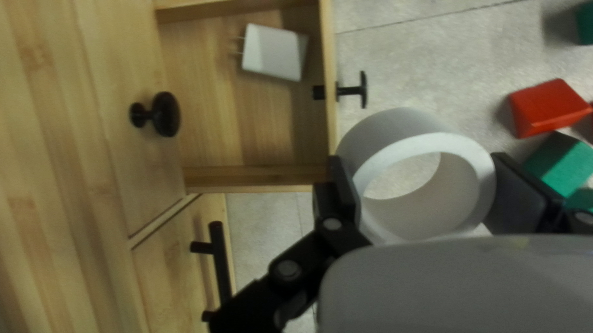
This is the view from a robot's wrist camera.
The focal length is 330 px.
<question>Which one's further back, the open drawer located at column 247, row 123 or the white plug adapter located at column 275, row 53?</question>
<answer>the open drawer</answer>
